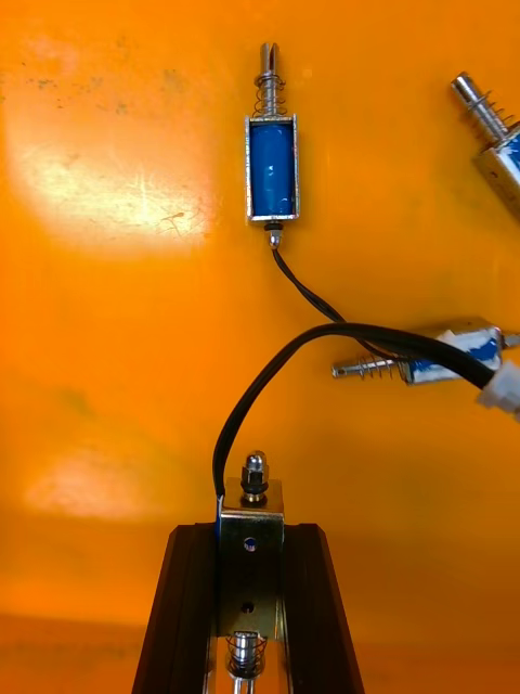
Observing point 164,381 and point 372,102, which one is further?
point 164,381

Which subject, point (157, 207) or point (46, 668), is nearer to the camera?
point (157, 207)

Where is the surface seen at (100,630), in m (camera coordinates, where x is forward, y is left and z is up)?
(0.177, 0.063, -0.123)

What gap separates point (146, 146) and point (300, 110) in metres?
0.050

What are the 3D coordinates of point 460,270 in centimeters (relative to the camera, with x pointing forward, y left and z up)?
(14.4, -7.2, 2.2)

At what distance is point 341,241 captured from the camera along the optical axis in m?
0.142

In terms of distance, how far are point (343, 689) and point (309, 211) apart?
0.121 m

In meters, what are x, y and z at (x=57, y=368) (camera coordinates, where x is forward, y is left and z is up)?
(0.153, 0.069, -0.011)

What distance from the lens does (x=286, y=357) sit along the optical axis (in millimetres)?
150

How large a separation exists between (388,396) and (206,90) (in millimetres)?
119

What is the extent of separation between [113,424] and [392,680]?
151 millimetres

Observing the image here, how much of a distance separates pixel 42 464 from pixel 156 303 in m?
0.078

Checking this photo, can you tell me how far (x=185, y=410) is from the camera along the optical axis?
6.15 inches

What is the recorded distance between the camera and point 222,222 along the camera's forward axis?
0.463ft

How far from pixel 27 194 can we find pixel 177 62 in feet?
0.211

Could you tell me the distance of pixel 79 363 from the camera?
15.3 centimetres

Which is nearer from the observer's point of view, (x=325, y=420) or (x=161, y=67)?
(x=161, y=67)

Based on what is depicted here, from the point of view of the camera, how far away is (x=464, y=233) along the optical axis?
5.55 inches

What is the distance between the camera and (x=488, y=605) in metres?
0.174

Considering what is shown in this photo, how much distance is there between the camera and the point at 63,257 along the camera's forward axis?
14.4 centimetres

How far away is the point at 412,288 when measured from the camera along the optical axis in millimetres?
145
